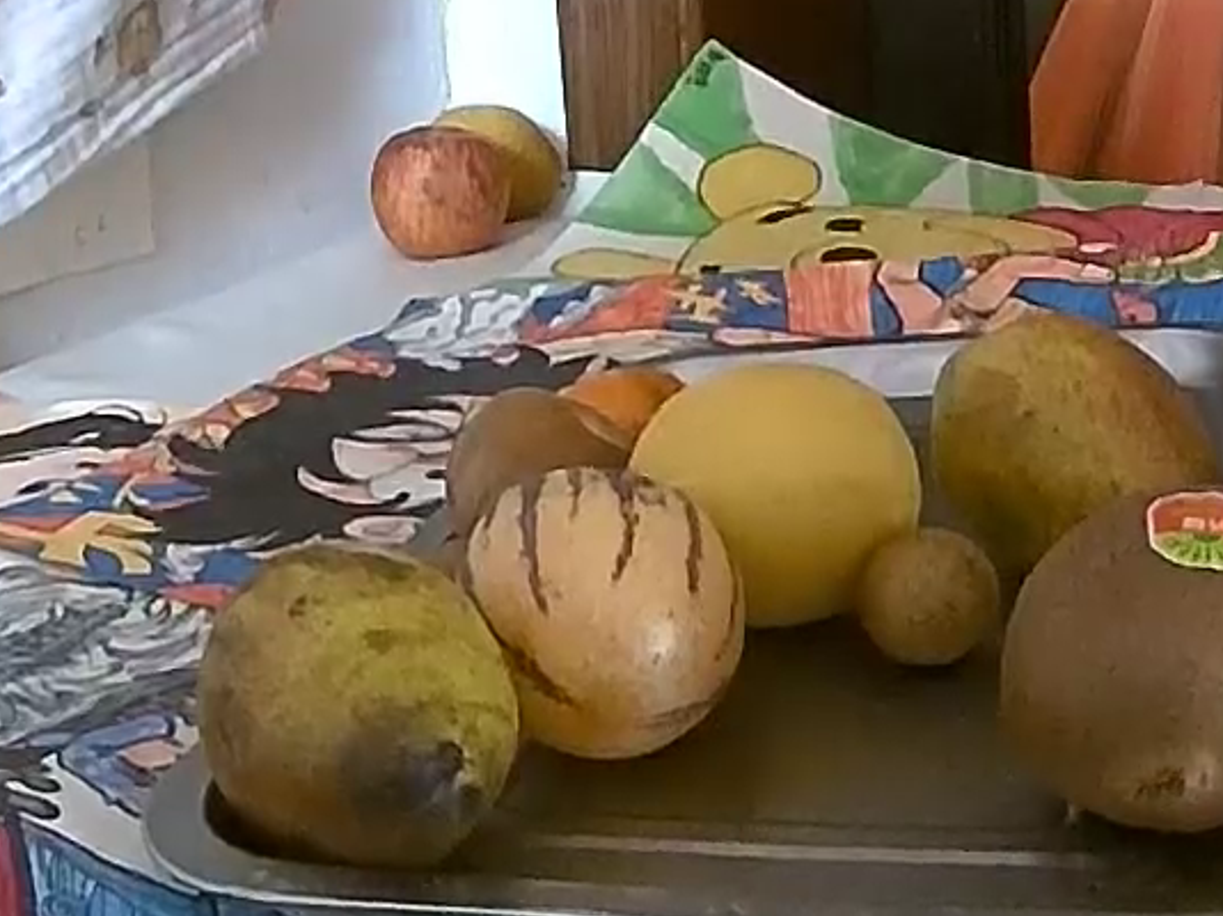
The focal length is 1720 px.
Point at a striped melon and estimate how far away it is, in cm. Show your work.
Position in the image: (605, 612)
Edges: (556, 468), (670, 745)
Size in pixels = √((670 - 556)² + (745 - 468)²) = 300 px
Actual size ≈ 5.3 cm
Distance = focal length × actual size / size in pixels = 1720 × 5.3 / 300 = 30.4 cm
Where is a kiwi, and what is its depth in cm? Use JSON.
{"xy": [1178, 665], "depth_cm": 25.0}
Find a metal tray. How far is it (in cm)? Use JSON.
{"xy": [857, 836], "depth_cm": 27.9}
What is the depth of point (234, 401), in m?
0.54
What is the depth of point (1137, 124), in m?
0.94
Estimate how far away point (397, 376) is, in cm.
56.1
